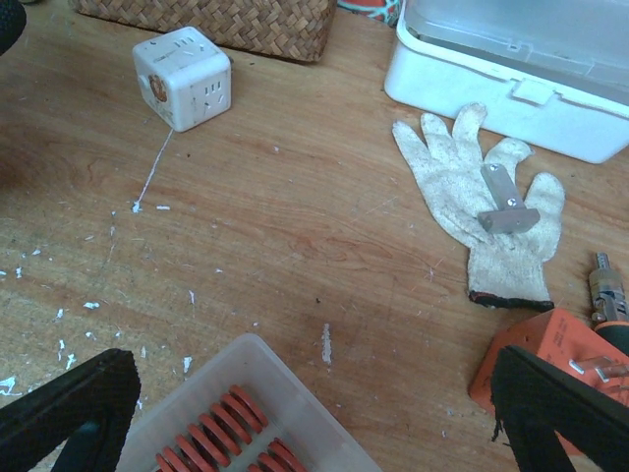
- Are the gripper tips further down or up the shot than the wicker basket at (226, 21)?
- down
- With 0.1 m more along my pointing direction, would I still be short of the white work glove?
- yes
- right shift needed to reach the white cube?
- no
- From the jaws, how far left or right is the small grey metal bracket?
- 0.167 m right
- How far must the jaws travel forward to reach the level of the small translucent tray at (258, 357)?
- approx. 0.067 m
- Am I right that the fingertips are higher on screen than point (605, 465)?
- yes
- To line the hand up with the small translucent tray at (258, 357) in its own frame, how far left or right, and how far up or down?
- 0.028 m left / 0.064 m down
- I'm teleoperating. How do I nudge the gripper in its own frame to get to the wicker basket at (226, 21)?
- 0.089 m left / 0.091 m up / 0.343 m forward
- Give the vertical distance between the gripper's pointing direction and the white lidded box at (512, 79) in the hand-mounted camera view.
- 0.043 m up
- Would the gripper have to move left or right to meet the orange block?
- right
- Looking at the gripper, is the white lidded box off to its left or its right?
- right
